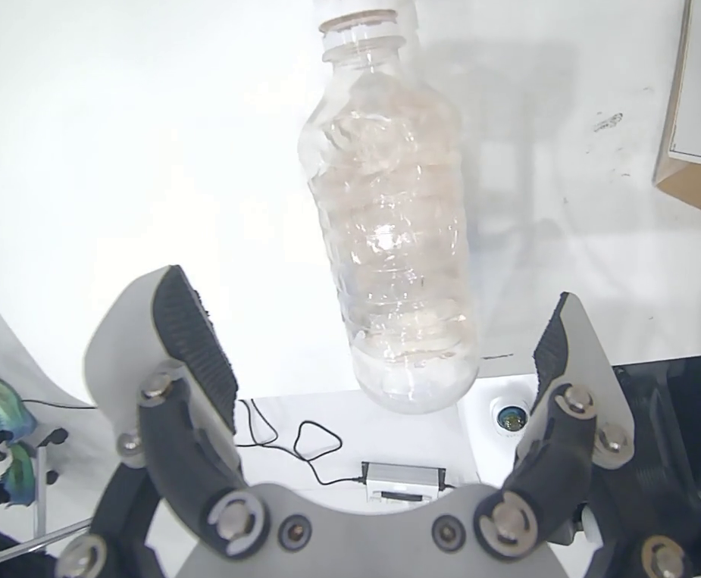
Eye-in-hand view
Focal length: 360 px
Operator: Given pixel (204, 301) and pixel (419, 282), return the one farther from the camera.
A: pixel (204, 301)
B: pixel (419, 282)
Robot: A
Operator: If I'm looking through this camera, how far away is the bottle @ (390, 214)?
A: 14.0 centimetres
B: 28.5 centimetres
Robot: A
Operator: Distance of pixel (293, 438) from the lens?
A: 200.4 centimetres
B: 125.9 centimetres
Robot: B
Operator: Depth reading at pixel (668, 348)?
A: 29.0 centimetres
B: 42.6 centimetres
C: 19.8 centimetres
D: 13.5 centimetres
Robot: C
